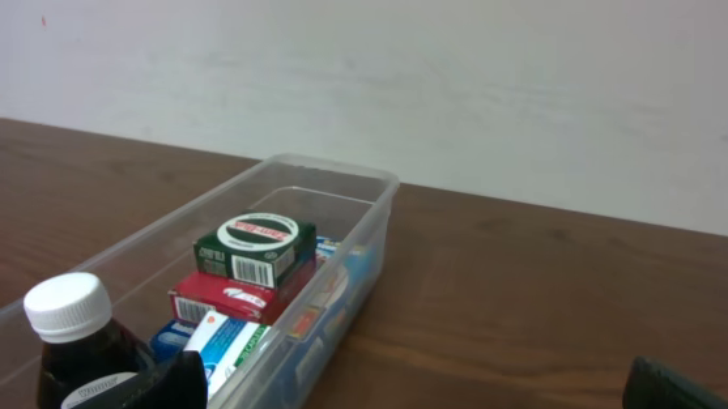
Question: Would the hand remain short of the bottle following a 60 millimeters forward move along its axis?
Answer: yes

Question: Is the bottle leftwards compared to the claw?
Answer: yes

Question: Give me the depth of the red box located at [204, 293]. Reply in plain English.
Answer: It's about 275 millimeters away.

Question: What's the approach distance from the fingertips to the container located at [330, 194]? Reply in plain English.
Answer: Roughly 313 millimeters ahead of the tips.

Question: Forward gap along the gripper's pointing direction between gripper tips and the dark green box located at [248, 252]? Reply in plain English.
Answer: Close to 171 millimeters.

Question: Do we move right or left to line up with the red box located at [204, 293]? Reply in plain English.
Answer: I'd say left.

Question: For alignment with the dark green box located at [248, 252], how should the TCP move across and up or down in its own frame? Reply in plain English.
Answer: You'd move 108 millimeters to the left and 54 millimeters down.

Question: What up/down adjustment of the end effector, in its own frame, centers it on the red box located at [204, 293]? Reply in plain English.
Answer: The up/down offset of the red box located at [204, 293] from the tool axis, in the end effector's frame, is 79 millimeters down.

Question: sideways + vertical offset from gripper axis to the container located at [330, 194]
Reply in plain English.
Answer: To center the container located at [330, 194] on the tool axis, the gripper moves 83 millimeters to the left and 63 millimeters down.

